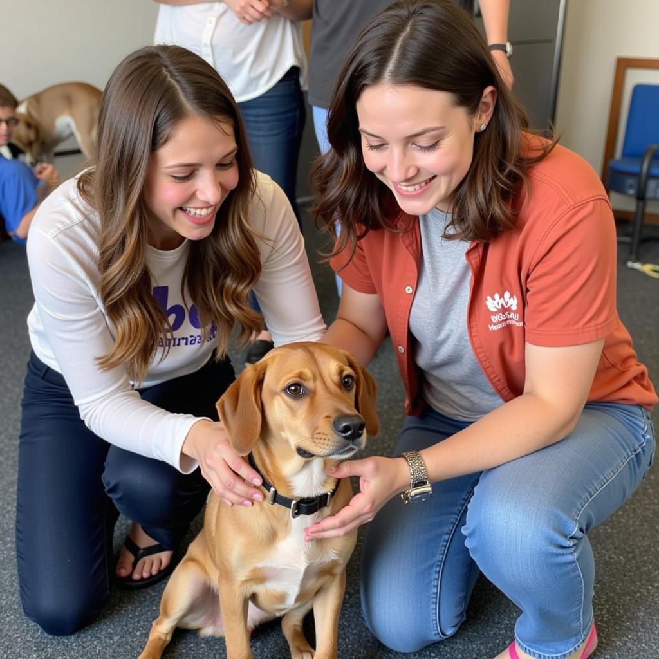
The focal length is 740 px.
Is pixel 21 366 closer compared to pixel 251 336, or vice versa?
pixel 251 336

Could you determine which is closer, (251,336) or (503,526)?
(503,526)

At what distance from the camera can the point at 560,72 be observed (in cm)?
455

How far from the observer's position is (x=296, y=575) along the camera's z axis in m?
1.34

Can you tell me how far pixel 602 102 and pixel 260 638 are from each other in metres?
4.12

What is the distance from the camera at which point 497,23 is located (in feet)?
6.50

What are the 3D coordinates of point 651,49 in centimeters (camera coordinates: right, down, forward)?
(189, -164, 436)

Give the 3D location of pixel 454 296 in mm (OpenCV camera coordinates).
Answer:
(244, -65, 1450)

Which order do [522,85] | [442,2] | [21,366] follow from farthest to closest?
[522,85] → [21,366] → [442,2]

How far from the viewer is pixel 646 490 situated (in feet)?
6.66

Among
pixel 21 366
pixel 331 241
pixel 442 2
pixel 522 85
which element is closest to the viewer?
pixel 442 2

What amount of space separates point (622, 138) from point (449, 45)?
3830 mm

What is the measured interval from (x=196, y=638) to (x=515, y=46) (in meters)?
3.62

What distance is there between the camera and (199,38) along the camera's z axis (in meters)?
2.42

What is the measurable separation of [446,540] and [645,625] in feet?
1.56

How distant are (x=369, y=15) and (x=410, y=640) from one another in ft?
5.41

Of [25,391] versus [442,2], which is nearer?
[442,2]

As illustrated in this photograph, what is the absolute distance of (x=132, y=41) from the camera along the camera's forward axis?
4457mm

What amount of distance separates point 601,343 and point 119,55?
3954 millimetres

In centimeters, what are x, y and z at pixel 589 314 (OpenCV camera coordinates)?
(45, -3, 128)

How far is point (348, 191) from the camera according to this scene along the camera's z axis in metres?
1.44

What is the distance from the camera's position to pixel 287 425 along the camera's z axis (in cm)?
126

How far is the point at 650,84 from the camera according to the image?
4.32 meters
